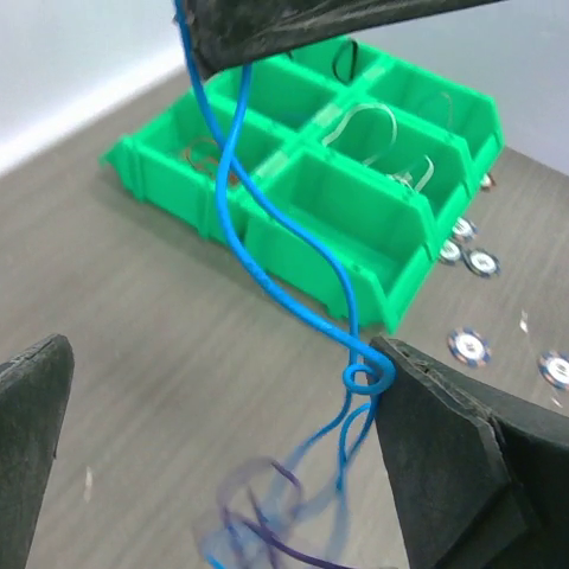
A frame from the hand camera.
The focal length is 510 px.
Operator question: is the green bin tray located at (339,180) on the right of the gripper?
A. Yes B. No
A. Yes
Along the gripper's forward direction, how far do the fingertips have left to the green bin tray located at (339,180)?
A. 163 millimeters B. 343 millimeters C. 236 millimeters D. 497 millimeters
B. 343 millimeters
